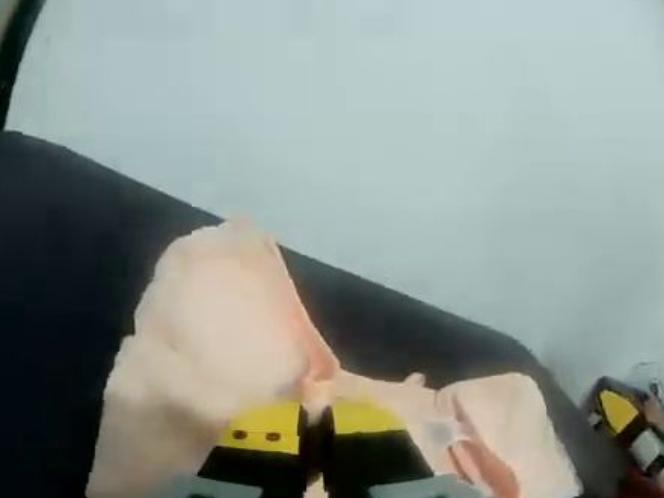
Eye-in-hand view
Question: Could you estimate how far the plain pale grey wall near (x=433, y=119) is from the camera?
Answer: Looks like 0.457 m.

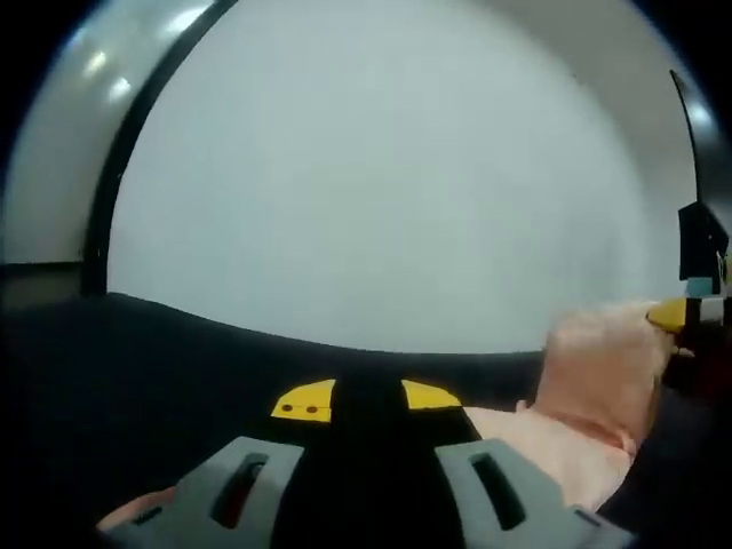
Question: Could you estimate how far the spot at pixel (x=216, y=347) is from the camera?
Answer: Looks like 0.288 m.

